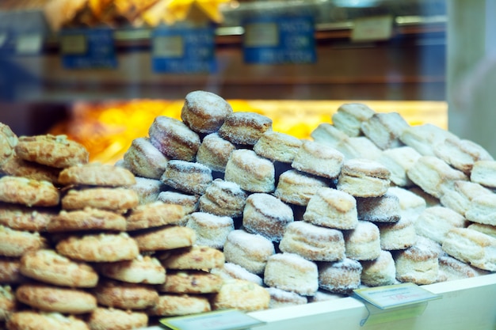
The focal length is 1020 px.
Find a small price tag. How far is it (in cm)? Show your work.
Position in the image: (395, 295)
Edge pixels: (356, 295), (439, 295)
Size in the image = 439 - 356 = 83 px
Physical size: about 7.8 cm
Depth = focal length * physical size / size in the image = 1020 * 7.8 / 83 = 95.9 cm
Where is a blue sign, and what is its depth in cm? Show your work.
Position in the image: (280, 39)
Edge pixels: (243, 40), (314, 39)
Size in the image = sqrt((314 - 243)^2 + (40 - 39)^2) = 71 px
Physical size: about 11.7 cm
Depth = focal length * physical size / size in the image = 1020 * 11.7 / 71 = 168.1 cm
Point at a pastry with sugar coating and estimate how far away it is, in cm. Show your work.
Position in the image: (313, 241)
Edge pixels: (283, 236), (344, 248)
Size in the image = sqrt((344 - 283)^2 + (248 - 236)^2) = 62 px
Physical size: about 5.8 cm
Depth = focal length * physical size / size in the image = 1020 * 5.8 / 62 = 95.4 cm
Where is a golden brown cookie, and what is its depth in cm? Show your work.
Position in the image: (99, 248)
Edge pixels: (55, 248), (139, 248)
Size in the image = 139 - 55 = 84 px
Physical size: about 6.7 cm
Depth = focal length * physical size / size in the image = 1020 * 6.7 / 84 = 81.4 cm
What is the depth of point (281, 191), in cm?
101.2
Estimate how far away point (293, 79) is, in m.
1.762
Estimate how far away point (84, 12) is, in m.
1.754
